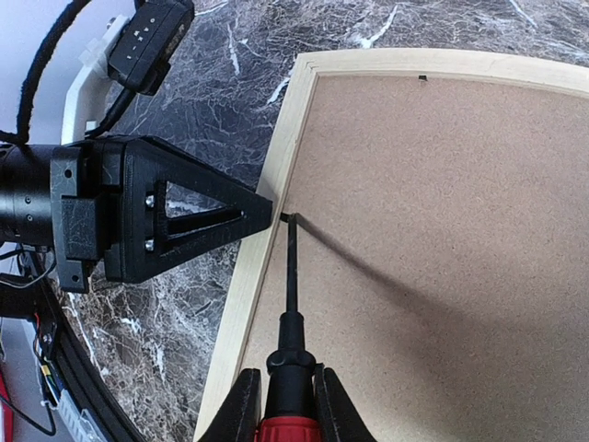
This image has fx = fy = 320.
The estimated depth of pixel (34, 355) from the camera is 34.0 cm.
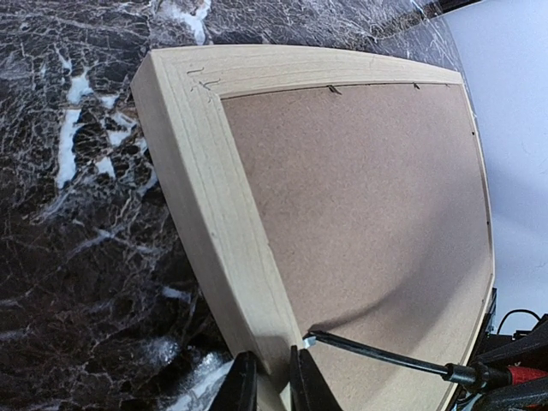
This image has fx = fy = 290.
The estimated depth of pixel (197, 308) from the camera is 10.1 cm.
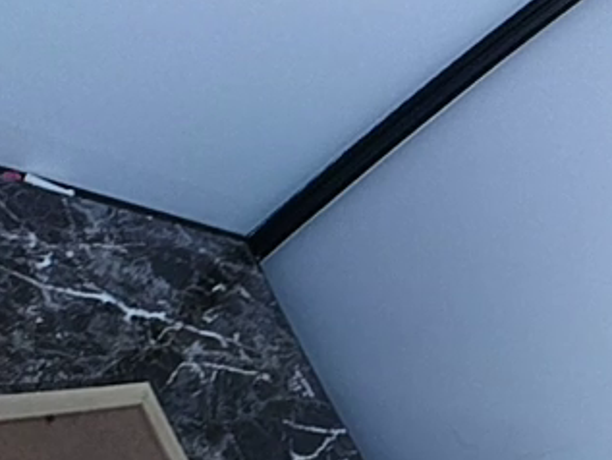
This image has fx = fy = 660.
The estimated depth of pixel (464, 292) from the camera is 81.7 cm.
